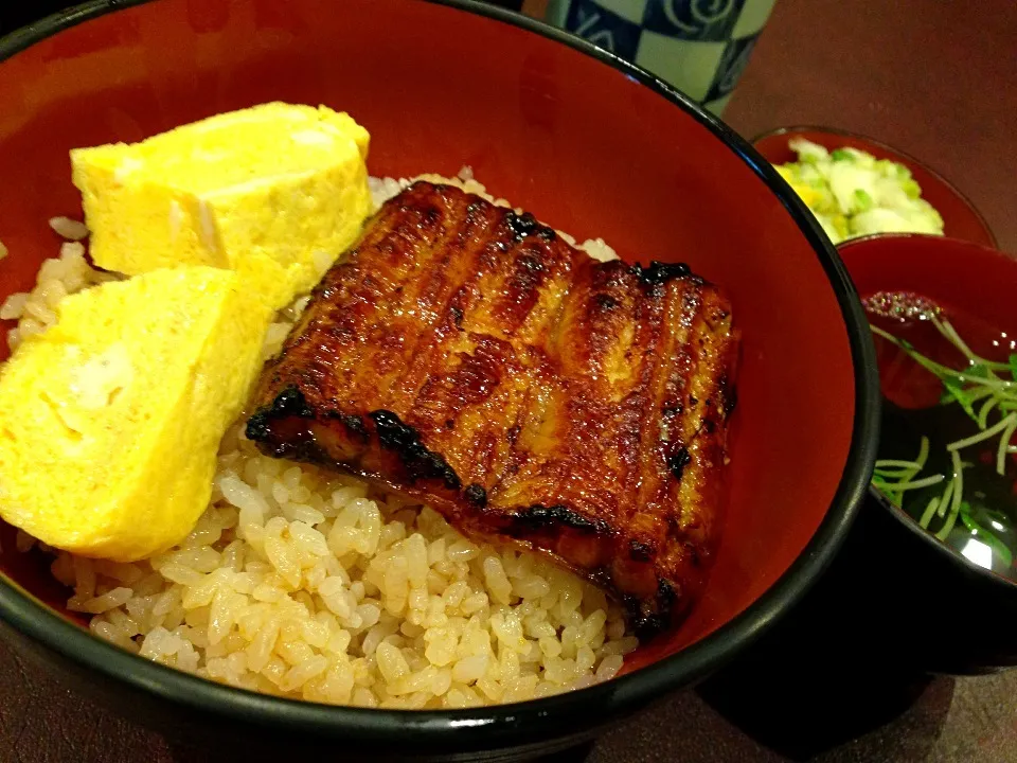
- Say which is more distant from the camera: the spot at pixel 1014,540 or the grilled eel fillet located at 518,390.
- The spot at pixel 1014,540.
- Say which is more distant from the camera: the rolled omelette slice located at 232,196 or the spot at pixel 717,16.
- The spot at pixel 717,16.
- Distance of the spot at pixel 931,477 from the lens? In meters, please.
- 0.291 m.
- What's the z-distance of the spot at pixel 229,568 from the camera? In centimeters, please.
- 22.3 cm.
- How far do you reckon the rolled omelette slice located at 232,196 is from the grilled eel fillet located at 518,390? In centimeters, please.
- 6.6 cm.
